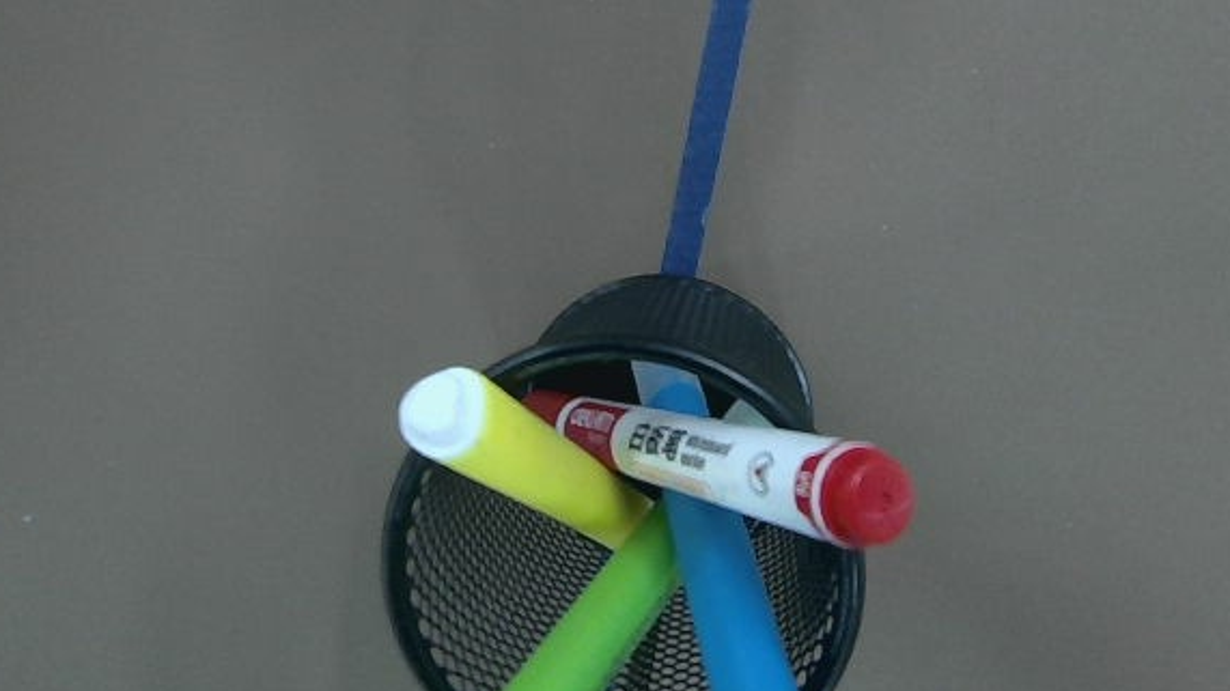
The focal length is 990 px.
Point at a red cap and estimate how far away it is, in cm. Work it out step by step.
Pixel: (867, 489)
Edges: (868, 446), (868, 545)
Size in the image = 545 - 446 = 99 px
Physical size: about 1.4 cm
Distance from the camera = focal length * physical size / size in the image = 990 * 1.4 / 99 = 14.0 cm
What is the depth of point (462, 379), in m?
0.160
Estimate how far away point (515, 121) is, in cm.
27.4
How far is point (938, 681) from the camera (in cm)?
27.9
